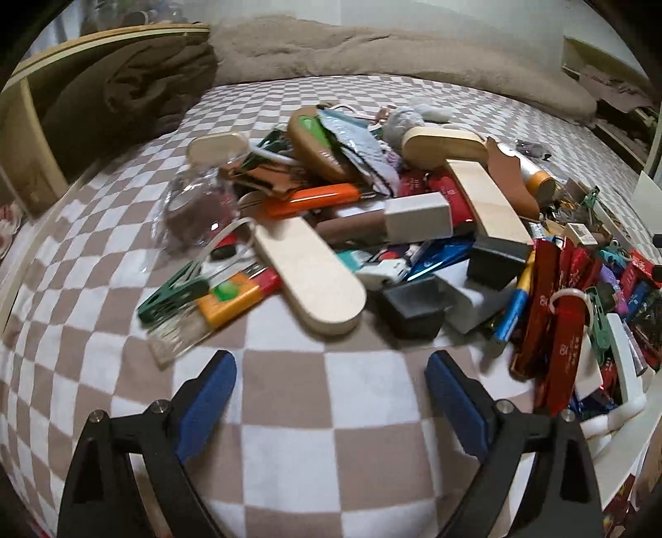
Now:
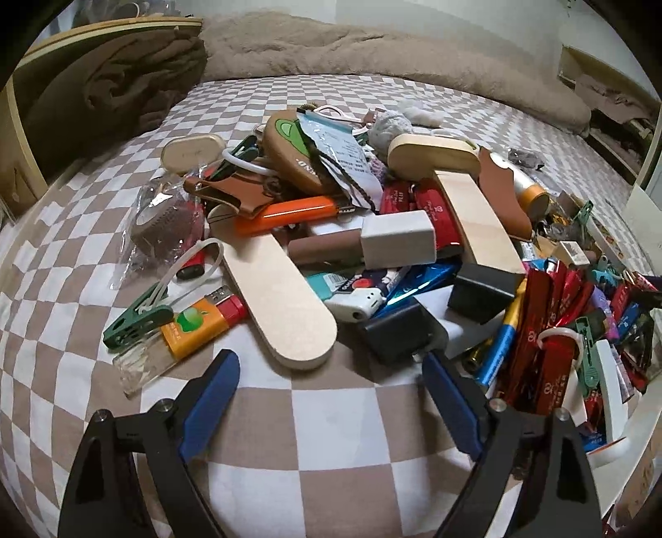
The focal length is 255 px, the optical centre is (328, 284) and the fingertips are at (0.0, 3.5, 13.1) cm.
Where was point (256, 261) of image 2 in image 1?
[287, 239]
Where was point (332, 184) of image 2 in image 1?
[353, 173]
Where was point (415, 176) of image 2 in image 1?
[428, 166]
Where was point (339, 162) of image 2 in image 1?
[359, 152]
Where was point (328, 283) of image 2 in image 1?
[355, 258]
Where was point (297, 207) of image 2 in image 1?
[322, 192]
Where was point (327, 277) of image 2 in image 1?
[354, 253]
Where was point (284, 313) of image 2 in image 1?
[317, 283]
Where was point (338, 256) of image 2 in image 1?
[362, 235]
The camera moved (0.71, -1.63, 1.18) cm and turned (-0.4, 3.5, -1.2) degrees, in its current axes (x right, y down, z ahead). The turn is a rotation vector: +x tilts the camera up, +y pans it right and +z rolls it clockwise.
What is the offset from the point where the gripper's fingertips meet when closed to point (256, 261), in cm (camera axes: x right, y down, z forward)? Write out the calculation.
In image 1: (287, 239)
Lens distortion: small
Corrected for the turn = (287, 239) rotated by (0.4, -3.5, 1.2) degrees = (272, 236)
Shift in y = 236 − 261 = -25 px
Pixels from centre = 236 − 284 = -48 px
Depth = (focal length × move down − pixels from centre × move ahead) ÷ shift = (255 × (-1.63) − (-48) × 1.18) ÷ (-25) = (-415.65 − (-56.64)) ÷ (-25) = -359.01 ÷ (-25) = 14.4 cm
Right of the camera = (x − centre x) × depth ÷ focal length = (256 − 328) × 14.4 ÷ 255 = -4.1 cm
Down from the camera = (y − centre y) × depth ÷ focal length = (261 − 284) × 14.4 ÷ 255 = -1.3 cm
Offset = (right, down, depth) − fingertips = (-4.1, -1.3, 14.4) − (0.0, 3.5, 13.1) = (-4.1, -4.8, 1.3) cm
Between the fingers? no
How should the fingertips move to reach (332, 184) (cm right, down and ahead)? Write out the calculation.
In image 1: (353, 173)
Lens distortion: too large to triangulate
Depth ≈ 16.9 cm
Right of the camera ≈ 0.2 cm
Down from the camera ≈ -7.0 cm
Offset = (right, down, depth) − fingertips = (0.2, -7.0, 16.9) − (0.0, 3.5, 13.1) = (0.2, -10.5, 3.8) cm
Between the fingers? no
